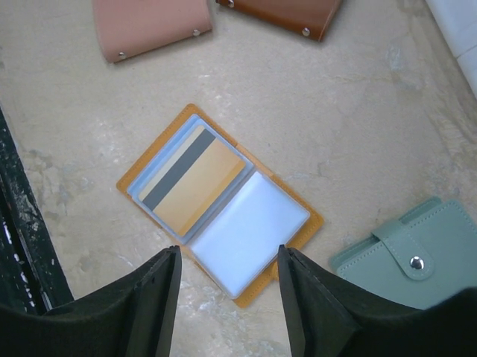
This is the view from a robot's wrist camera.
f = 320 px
- Sweeping the orange-yellow credit card at column 199, row 182 farther from the green wallet at column 419, row 253: fingers go on which side of the orange-yellow credit card at column 199, row 182, left or right, in the camera view?
- right
- Sweeping the green wallet at column 419, row 253 away from the orange-yellow credit card at column 199, row 182 means moving it which way in the image, right or left?
- right
